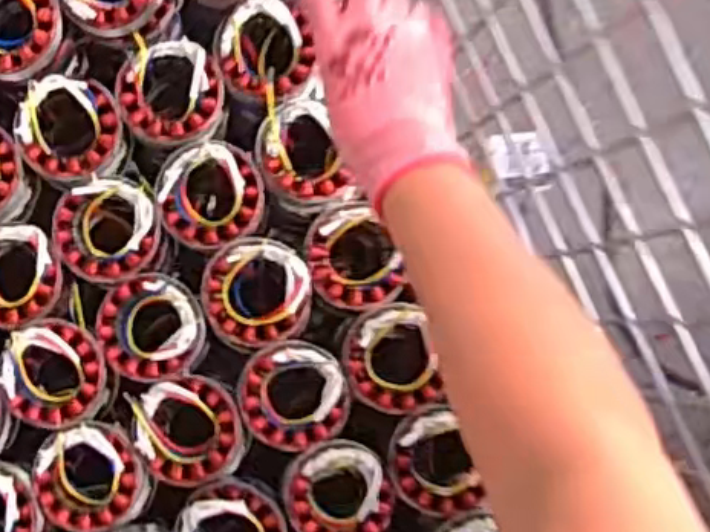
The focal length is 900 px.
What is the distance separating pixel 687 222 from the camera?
18.12 inches

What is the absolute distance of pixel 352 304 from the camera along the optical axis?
75.4 centimetres

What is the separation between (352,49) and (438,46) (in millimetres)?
49

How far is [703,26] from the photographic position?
128.7cm

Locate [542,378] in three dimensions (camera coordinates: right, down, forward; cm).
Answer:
(7.1, 4.5, 37.7)

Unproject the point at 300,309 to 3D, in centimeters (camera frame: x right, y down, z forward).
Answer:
(-4.6, 3.6, 73.8)

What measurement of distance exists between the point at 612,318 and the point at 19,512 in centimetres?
45.4

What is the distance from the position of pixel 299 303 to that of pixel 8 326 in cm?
24.1

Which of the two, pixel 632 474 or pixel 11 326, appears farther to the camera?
pixel 11 326

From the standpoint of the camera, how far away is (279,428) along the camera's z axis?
728mm

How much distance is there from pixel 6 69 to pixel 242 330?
0.28 metres

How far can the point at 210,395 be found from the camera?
0.72 m

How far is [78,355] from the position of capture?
2.308ft

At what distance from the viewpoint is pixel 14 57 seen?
0.68 m

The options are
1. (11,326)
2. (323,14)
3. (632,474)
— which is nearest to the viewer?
(632,474)

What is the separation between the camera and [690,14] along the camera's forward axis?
1.29 meters

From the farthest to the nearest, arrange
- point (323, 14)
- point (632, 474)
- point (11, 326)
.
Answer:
point (11, 326), point (323, 14), point (632, 474)

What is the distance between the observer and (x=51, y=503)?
27.32 inches

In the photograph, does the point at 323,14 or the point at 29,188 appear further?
the point at 29,188

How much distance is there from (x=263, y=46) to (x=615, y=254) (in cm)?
38.1

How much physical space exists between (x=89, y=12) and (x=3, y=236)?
0.626 ft

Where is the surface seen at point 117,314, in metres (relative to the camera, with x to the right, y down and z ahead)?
(-0.196, 0.040, 0.724)
